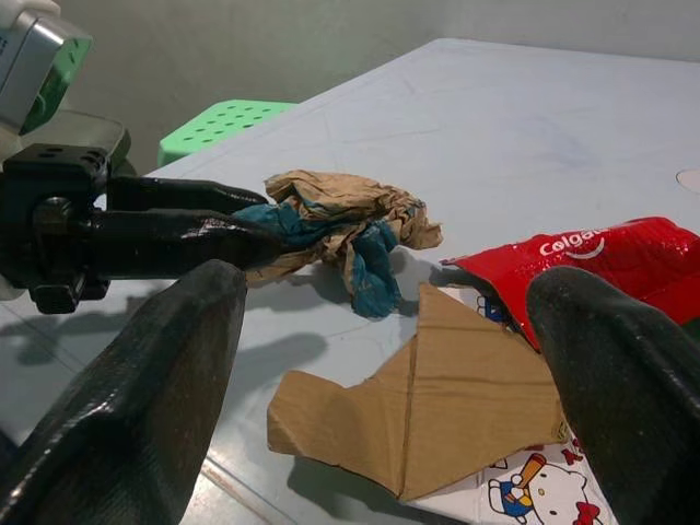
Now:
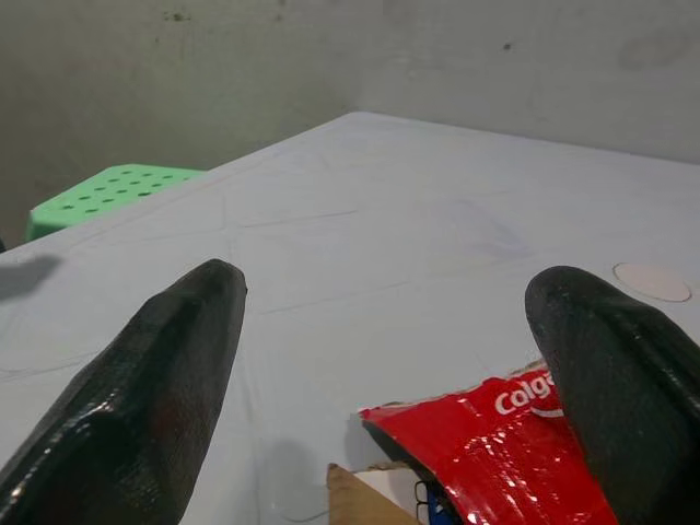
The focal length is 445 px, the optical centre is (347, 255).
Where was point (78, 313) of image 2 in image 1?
hidden
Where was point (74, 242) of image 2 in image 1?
[221, 154]
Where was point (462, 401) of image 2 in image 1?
[515, 248]
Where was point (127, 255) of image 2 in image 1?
[260, 162]
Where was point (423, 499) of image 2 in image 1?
[482, 305]
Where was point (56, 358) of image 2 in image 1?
hidden
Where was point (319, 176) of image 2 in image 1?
[407, 100]
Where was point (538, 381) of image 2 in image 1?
[575, 236]
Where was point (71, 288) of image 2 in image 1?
[227, 184]
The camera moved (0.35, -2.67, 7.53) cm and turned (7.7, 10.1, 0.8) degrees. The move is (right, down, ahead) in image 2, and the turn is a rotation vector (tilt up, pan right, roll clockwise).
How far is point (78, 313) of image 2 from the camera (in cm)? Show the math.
Same point in image 1: hidden, so can't triangulate
Depth ≈ 23.0 cm
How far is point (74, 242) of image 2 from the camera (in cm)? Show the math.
Same point in image 1: (221, 154)
Lens distortion: small
Corrected for the turn = (221, 154) rotated by (-7.7, -10.1, -0.8) degrees = (134, 213)
Shift in x = 134 - 74 = 60 px
Pixels from centre = 134 - 347 = -213 px
Depth = (focal length × move right - pixels from centre × move ahead) / shift = (445 × 0.35 - (-213) × 7.53) / 60 = (155.75 - (-1603.89)) / 60 = 1759.64 / 60 = 29.3 cm
